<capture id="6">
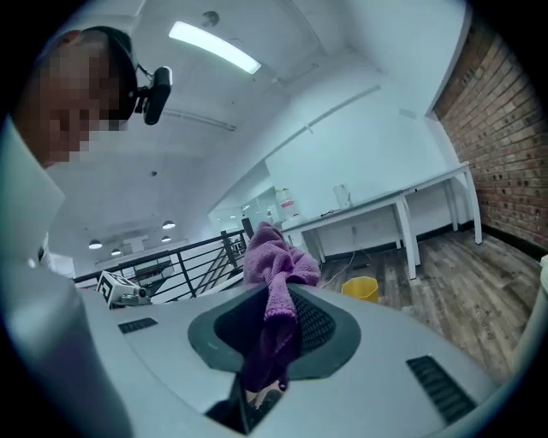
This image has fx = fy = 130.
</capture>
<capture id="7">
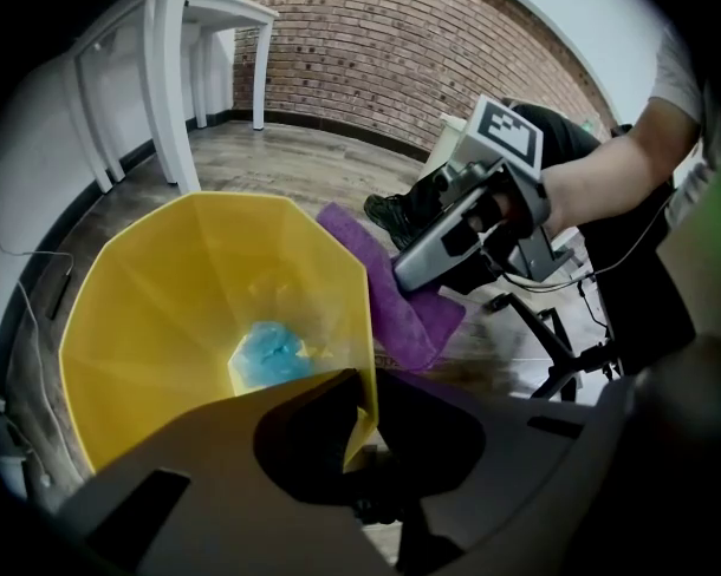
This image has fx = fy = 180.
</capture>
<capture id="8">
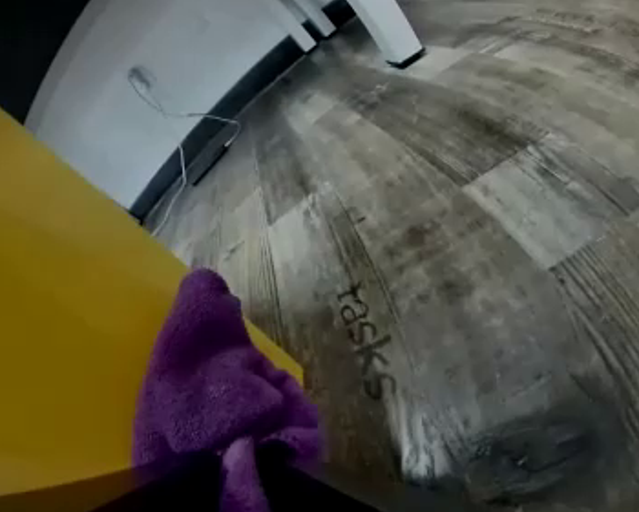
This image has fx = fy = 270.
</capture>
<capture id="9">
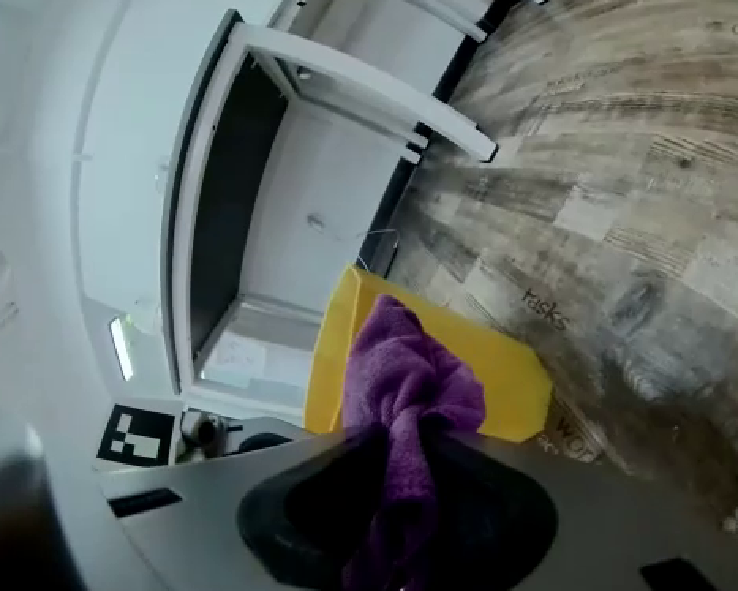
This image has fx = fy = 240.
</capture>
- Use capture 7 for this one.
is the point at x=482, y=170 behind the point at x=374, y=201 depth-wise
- no
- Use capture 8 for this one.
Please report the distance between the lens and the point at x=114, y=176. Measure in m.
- around 1.06 meters
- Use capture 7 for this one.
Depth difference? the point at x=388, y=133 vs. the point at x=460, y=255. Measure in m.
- around 0.91 meters
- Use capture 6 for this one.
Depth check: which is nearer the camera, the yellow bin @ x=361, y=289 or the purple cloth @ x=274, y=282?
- the purple cloth
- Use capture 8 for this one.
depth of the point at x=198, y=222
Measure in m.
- around 0.62 meters
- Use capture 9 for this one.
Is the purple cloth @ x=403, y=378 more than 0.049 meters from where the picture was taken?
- yes
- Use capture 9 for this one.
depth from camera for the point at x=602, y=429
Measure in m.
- around 0.17 meters
